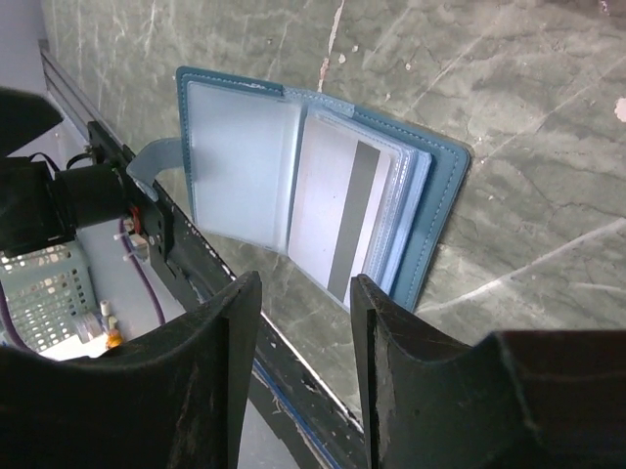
the spot at pixel 385,27 depth estimate (inches): 6
farther one between the spot at pixel 300,123 and the spot at pixel 248,293: spot at pixel 300,123
lens-to-spot at pixel 504,240 distance (inches): 6
